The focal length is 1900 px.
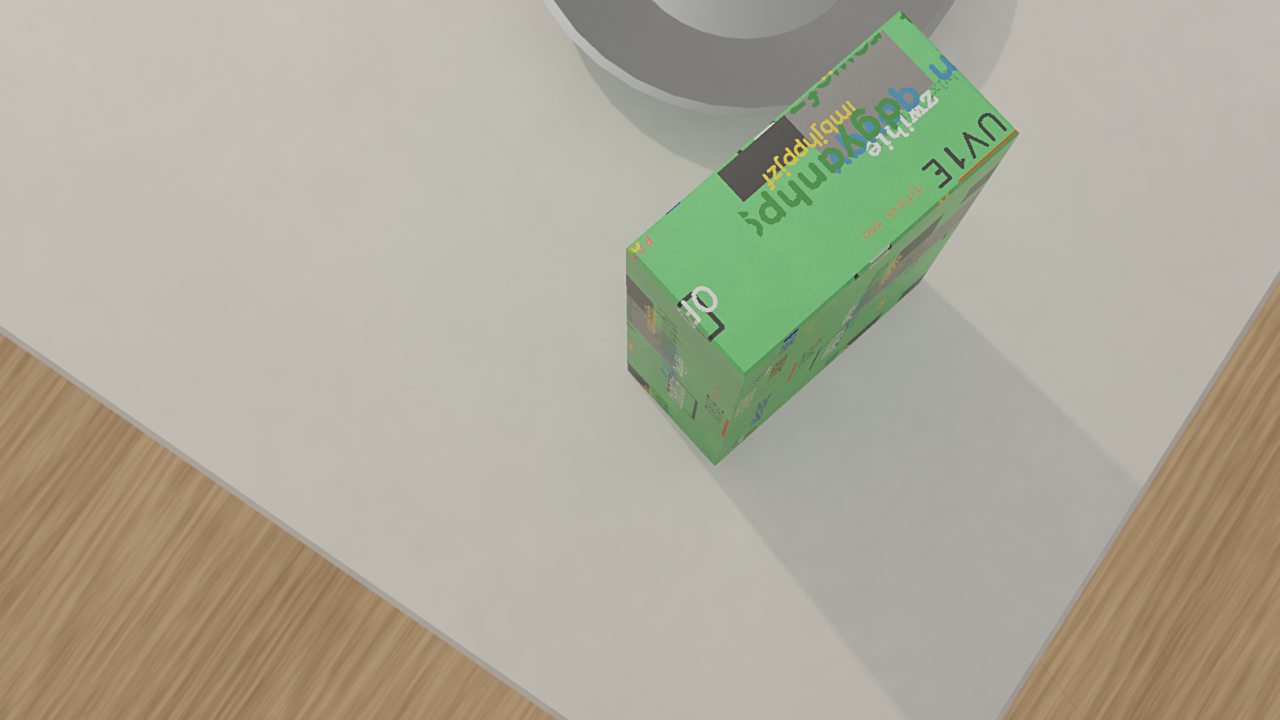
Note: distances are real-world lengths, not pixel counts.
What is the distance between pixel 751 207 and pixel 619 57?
169 mm

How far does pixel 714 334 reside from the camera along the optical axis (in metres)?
0.443

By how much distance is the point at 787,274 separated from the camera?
445 mm

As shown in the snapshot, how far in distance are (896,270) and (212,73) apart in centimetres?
24.8

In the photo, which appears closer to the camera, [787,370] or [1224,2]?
[787,370]

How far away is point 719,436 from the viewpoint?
0.544 meters

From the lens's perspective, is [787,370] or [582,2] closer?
[787,370]

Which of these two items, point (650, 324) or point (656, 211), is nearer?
point (650, 324)

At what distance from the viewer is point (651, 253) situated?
44.6 cm

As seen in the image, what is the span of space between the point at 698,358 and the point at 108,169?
24.3 cm

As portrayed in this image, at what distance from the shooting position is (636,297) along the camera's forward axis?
48.6 cm

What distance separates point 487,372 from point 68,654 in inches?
26.95

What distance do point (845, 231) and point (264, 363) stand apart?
0.233 m

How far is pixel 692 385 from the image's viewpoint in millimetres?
516

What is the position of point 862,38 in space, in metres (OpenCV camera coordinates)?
(0.072, -0.103, 0.612)

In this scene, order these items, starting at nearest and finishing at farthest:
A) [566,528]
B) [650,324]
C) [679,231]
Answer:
[679,231] → [650,324] → [566,528]

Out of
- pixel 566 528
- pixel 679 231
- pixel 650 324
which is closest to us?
pixel 679 231

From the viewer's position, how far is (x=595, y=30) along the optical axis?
1.989ft

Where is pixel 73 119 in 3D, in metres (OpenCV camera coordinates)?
(-0.185, -0.078, 0.620)

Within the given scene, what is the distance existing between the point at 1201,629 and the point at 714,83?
0.722 meters

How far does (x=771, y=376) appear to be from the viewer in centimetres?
49.0

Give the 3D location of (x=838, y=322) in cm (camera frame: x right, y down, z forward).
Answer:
(5.3, -1.0, 50.7)

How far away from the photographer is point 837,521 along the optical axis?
59.7cm
